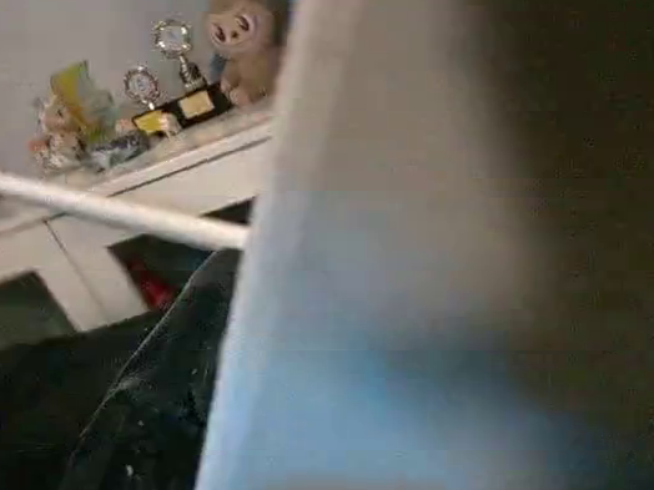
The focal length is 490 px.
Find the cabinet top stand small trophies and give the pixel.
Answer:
(189, 75)

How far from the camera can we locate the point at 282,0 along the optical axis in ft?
2.356

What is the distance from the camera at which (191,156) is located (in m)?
0.515

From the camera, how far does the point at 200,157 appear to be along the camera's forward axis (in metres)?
0.513

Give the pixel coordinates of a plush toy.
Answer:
[241,25]

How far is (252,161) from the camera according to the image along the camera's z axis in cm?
50.0

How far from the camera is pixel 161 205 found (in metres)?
0.543
